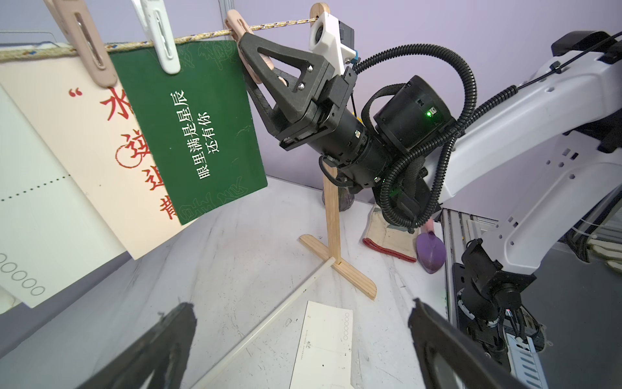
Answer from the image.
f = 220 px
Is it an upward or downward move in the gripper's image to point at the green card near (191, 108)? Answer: Up, in the image.
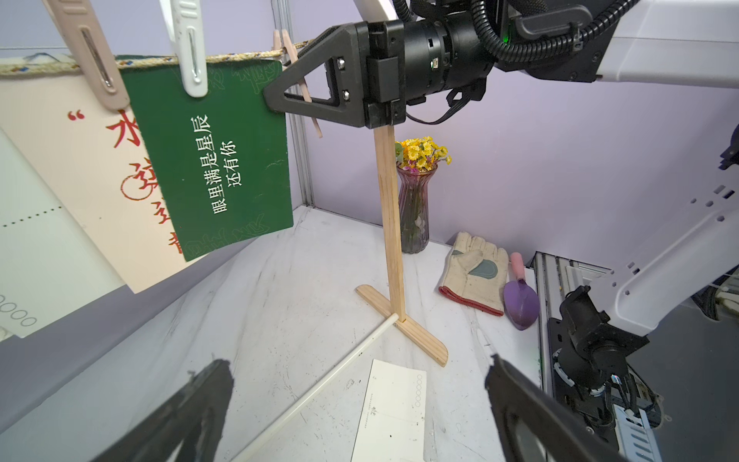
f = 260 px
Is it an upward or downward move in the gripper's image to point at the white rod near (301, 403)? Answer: Down, in the image.
